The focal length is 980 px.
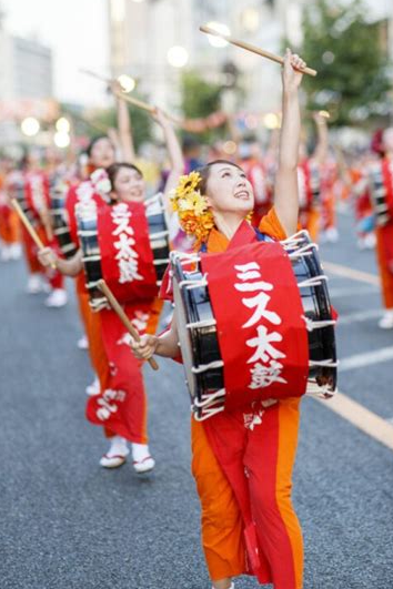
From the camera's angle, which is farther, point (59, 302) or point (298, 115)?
point (59, 302)

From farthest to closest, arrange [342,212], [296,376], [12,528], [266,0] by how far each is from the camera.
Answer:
[266,0]
[342,212]
[12,528]
[296,376]

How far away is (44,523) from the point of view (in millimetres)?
4964

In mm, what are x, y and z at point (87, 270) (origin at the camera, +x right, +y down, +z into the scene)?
(-596, -133, 5333)

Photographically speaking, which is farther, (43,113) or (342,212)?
(43,113)

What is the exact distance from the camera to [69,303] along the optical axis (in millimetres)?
13142

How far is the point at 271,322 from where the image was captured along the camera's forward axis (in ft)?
10.8

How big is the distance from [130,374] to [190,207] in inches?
84.8

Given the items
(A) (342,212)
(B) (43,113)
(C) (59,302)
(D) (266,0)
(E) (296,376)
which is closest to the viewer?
(E) (296,376)

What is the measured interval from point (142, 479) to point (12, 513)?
81 cm

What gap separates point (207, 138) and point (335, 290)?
45239 mm

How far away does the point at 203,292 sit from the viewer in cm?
335

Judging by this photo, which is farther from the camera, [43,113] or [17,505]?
[43,113]

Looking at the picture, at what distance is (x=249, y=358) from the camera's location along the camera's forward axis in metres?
3.32

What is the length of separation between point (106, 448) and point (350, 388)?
6.94 feet

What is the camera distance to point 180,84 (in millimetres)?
57438

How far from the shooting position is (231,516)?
12.0ft

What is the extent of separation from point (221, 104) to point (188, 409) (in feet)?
174

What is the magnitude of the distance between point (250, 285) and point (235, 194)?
0.52m

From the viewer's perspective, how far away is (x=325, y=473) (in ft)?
18.1

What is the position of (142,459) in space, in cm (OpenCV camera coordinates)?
(-32, 97, 574)

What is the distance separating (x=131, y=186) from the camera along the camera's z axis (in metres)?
5.74

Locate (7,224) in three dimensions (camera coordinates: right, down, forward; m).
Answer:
(-3.90, -1.44, 20.19)
